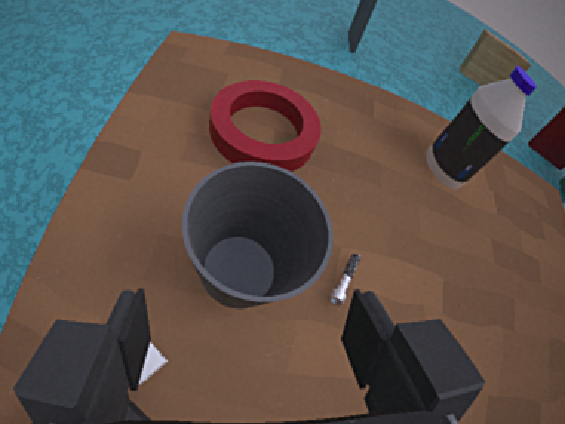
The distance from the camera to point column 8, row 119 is 1015 mm.
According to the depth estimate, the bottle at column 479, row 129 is 307 mm from the camera.
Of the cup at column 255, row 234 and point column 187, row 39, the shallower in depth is the cup at column 255, row 234.
